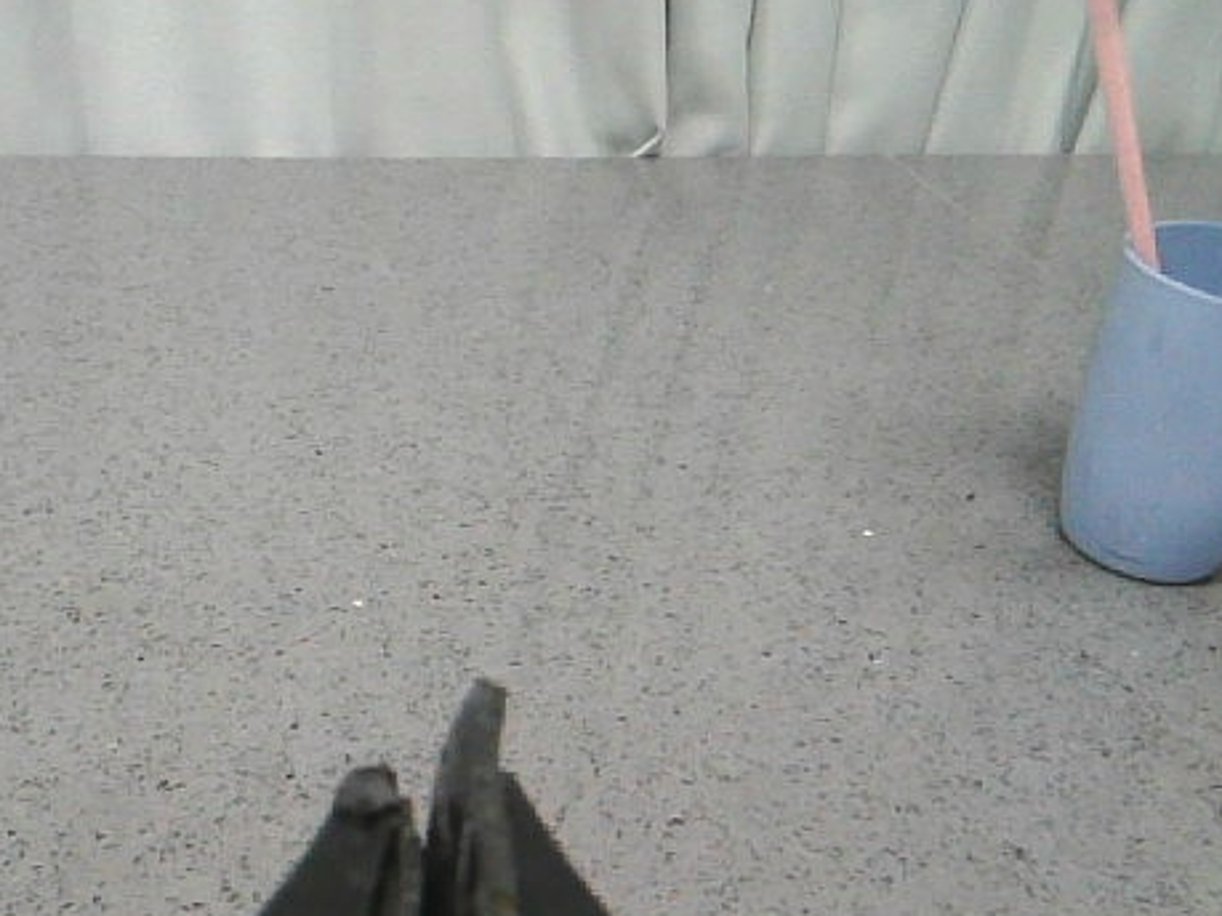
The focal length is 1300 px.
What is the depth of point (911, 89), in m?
0.823
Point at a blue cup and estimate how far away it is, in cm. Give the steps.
Pixel: (1178, 464)
Opposite edges: (1163, 583), (1214, 224)
Size in pixels = sqrt((1214 - 1163)^2 + (583 - 224)^2) = 363 px
Real size ≈ 12.2 cm
Distance = focal length * real size / size in pixels = 1300 * 12.2 / 363 = 43.7 cm
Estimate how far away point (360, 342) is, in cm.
58.3
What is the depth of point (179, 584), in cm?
42.8
